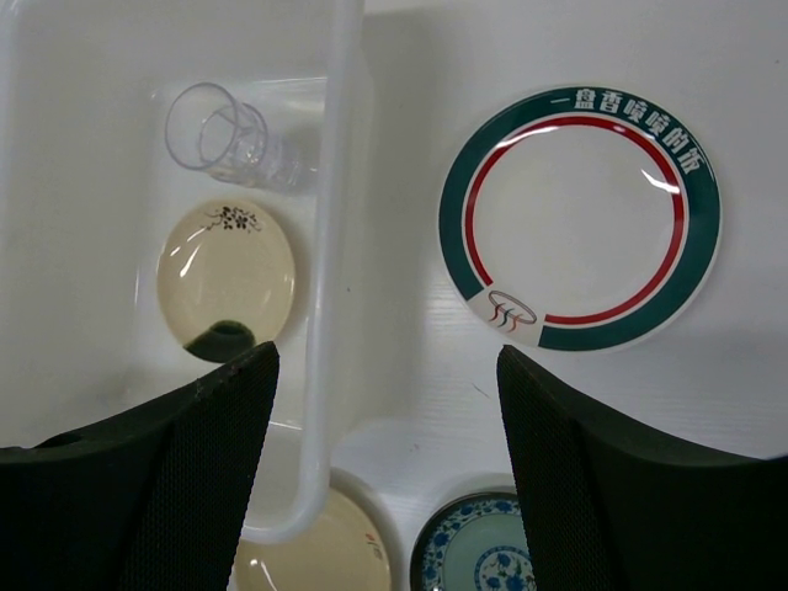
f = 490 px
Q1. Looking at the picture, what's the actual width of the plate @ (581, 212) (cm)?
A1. The plate @ (581, 212) is roughly 20.1 centimeters across.

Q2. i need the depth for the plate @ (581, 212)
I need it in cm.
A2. The z-distance from the camera to the plate @ (581, 212) is 36.6 centimeters.

